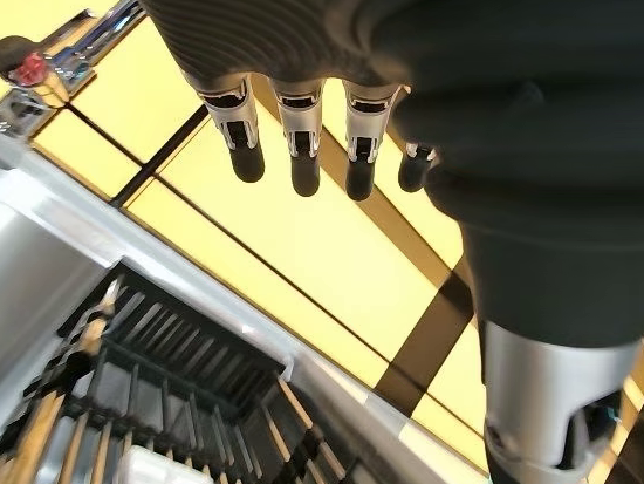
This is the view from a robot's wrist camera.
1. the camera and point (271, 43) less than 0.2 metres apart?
yes
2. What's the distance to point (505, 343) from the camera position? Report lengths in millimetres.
Approximately 73 millimetres.
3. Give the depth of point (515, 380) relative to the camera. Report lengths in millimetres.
Depth: 74 millimetres.
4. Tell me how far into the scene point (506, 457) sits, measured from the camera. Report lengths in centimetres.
Estimated at 8.2 centimetres.
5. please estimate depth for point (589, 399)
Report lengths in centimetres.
About 6.8 centimetres.
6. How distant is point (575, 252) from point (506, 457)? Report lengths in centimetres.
Just about 5.4 centimetres.
